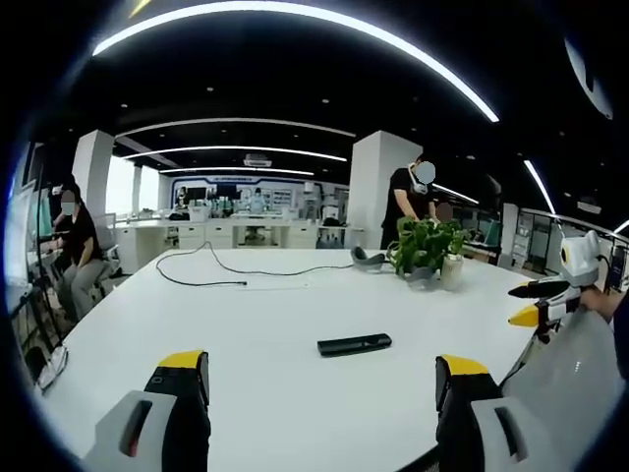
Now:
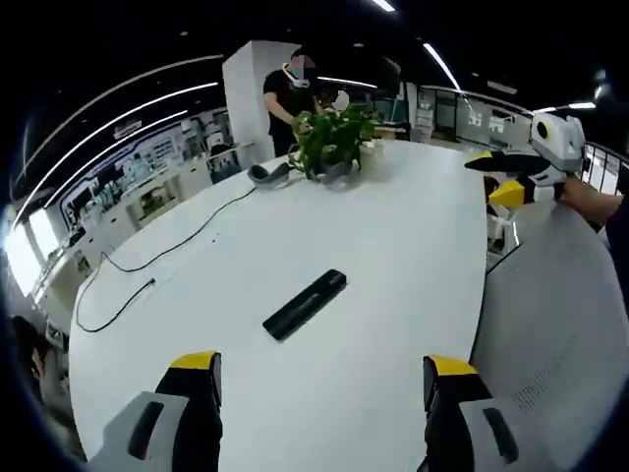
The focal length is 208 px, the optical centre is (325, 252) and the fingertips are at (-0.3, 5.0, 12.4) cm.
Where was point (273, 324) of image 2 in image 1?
[325, 345]
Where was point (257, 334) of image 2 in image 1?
[309, 348]
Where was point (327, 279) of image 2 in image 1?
[378, 338]
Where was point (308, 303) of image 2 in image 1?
[357, 345]
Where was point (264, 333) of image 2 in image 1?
[315, 349]
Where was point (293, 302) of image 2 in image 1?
[346, 340]
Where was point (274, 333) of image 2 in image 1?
[323, 351]
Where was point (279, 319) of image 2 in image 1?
[331, 344]
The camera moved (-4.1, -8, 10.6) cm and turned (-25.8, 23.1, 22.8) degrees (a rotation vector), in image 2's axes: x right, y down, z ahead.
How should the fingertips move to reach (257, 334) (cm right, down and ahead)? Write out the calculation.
In image 1: (309, 348)
Lens distortion: small
Corrected for the turn = (309, 348) rotated by (25.8, -23.1, -22.8) degrees = (246, 268)
Disparity in y = 268 − 334 = -66 px
Pixels from centre = 268 − 252 = 16 px
Depth = (focal length × move down − pixels from centre × move ahead) / disparity = (208 × (-8) − 16 × 10.6) / (-66) = (-1664 − 169.6) / (-66) = -1833.6 / (-66) = 27.8 cm
Right of the camera ≈ -9.9 cm
Down from the camera ≈ 12.0 cm
From the fingertips = (right, down, depth) − fingertips = (-9.9, 12.0, 27.8) − (-0.3, 5.0, 12.4) = (-9.6, 7.0, 15.4) cm
Would the fingertips close on that exact spot? no
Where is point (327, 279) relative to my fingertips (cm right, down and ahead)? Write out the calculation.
In image 1: (378, 338)
Lens distortion: too large to triangulate
Depth ≈ 33.5 cm
Right of the camera = (x − centre x) × depth / focal length = (327 − 325) × 33.5 / 208 = 0.3 cm
Down from the camera = (y − centre y) × depth / focal length = (279 − 252) × 33.5 / 208 = 4.3 cm
From the fingertips = (right, down, depth) − fingertips = (0.3, 4.3, 33.5) − (-0.3, 5.0, 12.4) = (0.6, -0.7, 21.1) cm
Would the fingertips close on that exact spot? no
